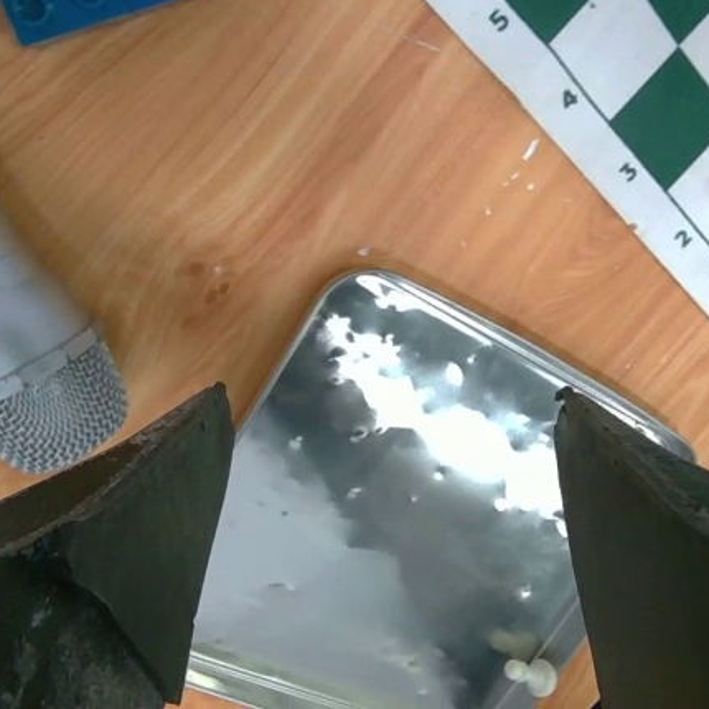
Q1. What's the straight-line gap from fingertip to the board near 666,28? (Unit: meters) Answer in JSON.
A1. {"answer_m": 0.185}

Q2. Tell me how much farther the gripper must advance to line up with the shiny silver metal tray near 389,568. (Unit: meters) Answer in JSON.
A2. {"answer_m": 0.026}

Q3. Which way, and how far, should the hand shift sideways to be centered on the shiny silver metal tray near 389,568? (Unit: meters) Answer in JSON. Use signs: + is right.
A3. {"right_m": -0.003}

